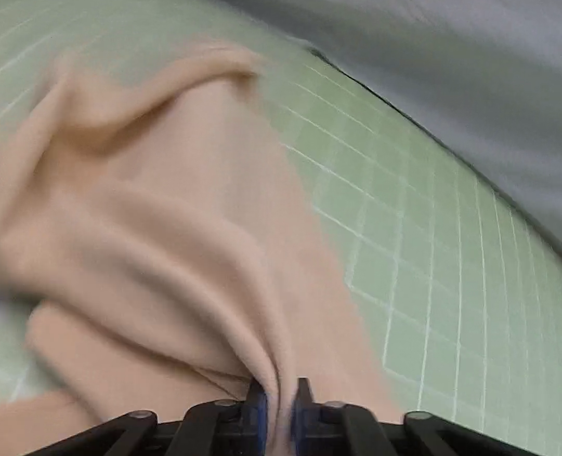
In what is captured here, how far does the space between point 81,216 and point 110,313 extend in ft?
0.153

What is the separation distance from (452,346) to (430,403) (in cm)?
5.7

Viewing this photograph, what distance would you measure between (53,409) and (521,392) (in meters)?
0.368

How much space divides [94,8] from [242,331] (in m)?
0.339

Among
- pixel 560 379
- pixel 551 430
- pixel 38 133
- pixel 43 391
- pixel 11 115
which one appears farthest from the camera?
pixel 560 379

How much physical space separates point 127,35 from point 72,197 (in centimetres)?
20.2

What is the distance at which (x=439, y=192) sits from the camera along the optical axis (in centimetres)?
37.8

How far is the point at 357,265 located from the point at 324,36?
0.266 metres

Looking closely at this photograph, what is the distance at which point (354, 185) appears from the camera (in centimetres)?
31.2

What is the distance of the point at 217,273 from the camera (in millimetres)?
151

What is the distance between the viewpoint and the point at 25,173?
6.02 inches

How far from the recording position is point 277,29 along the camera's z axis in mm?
391

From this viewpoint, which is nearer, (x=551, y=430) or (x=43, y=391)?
(x=43, y=391)

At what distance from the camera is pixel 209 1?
14.72 inches

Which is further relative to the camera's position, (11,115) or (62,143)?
(11,115)

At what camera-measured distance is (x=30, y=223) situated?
5.89 inches

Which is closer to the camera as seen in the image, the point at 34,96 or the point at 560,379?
the point at 34,96

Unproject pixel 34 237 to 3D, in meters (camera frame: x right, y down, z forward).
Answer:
(-0.107, 0.000, 0.146)

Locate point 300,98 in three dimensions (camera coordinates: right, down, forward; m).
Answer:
(0.017, -0.119, 0.342)

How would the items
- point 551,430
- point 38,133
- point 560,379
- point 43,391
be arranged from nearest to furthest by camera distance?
point 43,391
point 38,133
point 551,430
point 560,379

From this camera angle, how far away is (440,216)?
35.4cm

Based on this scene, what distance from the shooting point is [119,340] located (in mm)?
146

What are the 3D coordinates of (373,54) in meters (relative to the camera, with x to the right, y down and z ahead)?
(0.098, -0.193, 0.387)
